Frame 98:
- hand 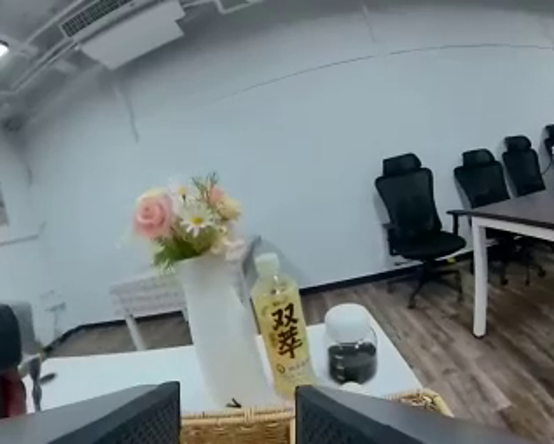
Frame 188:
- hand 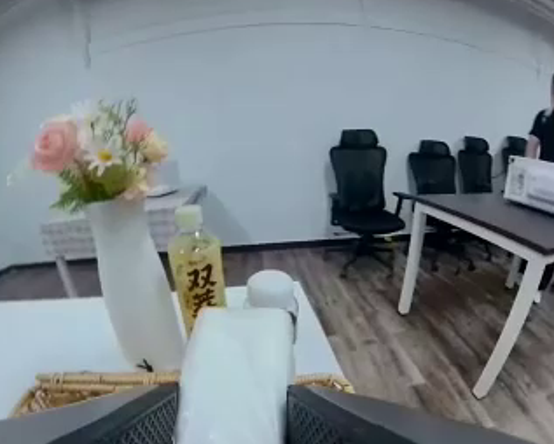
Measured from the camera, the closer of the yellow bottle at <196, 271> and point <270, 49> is the yellow bottle at <196, 271>.
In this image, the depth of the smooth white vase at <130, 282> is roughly 0.27 m.
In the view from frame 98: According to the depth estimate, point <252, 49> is 2.24 m from the camera.
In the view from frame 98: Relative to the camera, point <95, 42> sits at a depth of 1.67 m.
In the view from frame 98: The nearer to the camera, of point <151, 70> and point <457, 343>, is point <457, 343>.
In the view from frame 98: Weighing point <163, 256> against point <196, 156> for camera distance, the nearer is point <163, 256>.
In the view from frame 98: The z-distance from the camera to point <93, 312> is 2.53 m.
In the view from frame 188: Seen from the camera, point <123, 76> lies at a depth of 1.92 m.
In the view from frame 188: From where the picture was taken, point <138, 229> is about 0.27 m away.
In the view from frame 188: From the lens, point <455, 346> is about 1.25 m away.
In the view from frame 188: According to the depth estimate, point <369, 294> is 1.76 m from the camera.
